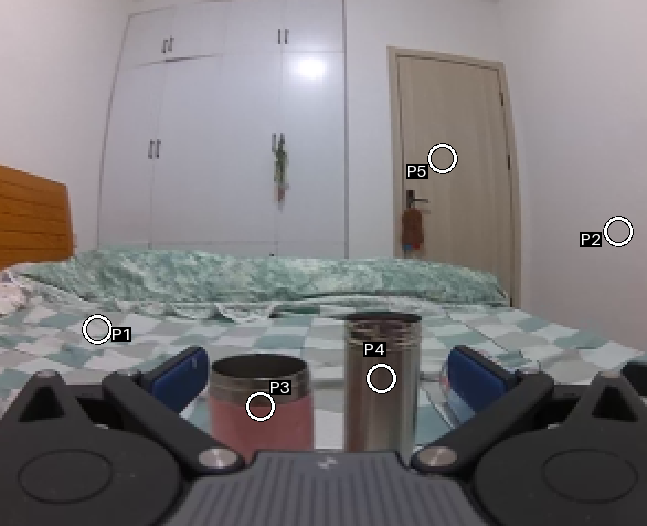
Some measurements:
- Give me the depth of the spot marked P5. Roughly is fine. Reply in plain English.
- Approximately 8 feet.
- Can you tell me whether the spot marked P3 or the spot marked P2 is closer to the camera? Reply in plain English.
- It looks like the spot marked P3 is nearer.
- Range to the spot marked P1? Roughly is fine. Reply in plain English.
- 3 feet.
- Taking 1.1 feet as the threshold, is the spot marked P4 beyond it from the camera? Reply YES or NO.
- NO
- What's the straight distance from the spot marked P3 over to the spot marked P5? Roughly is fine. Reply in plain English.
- They're about 8 feet apart.
